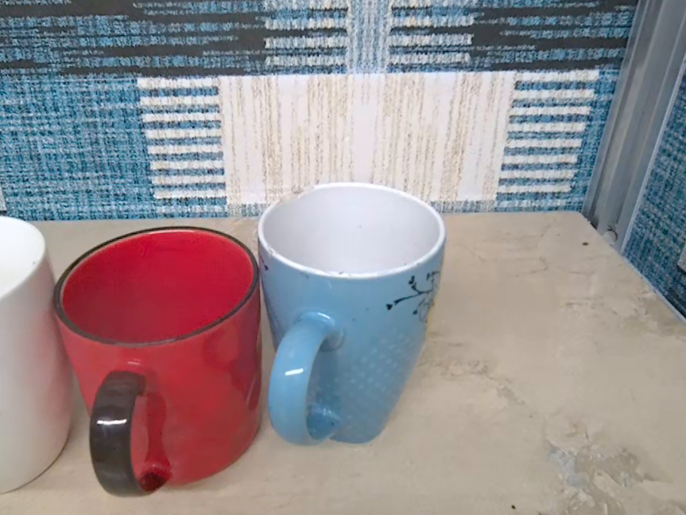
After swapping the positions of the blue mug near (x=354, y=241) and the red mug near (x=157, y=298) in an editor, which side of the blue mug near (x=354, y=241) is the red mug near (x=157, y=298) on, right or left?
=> right
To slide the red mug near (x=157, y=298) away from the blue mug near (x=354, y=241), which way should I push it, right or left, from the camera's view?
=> left
